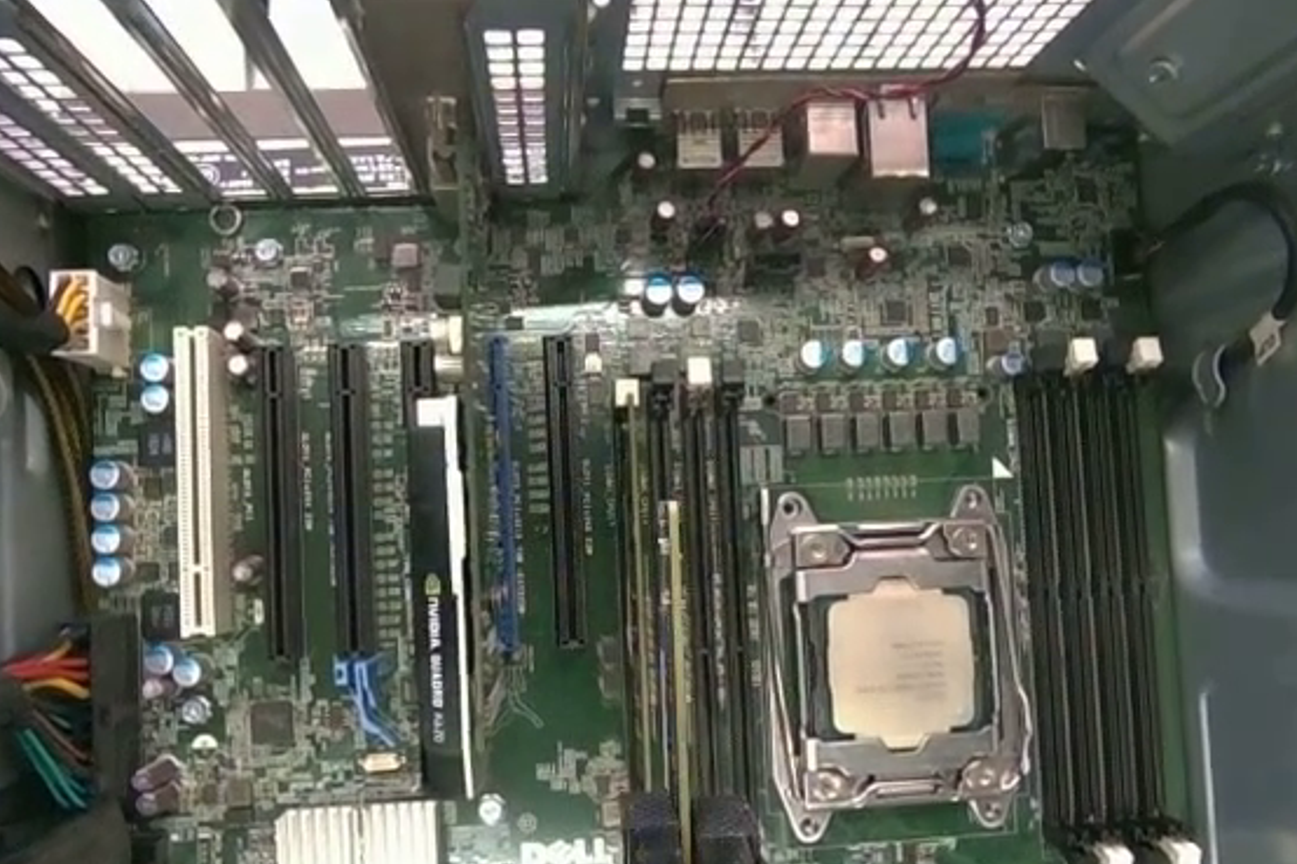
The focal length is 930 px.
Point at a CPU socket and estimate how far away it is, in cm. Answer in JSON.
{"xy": [893, 684], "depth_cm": 26.9}
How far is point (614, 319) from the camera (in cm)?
27.7
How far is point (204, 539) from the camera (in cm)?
25.1
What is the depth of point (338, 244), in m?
0.273
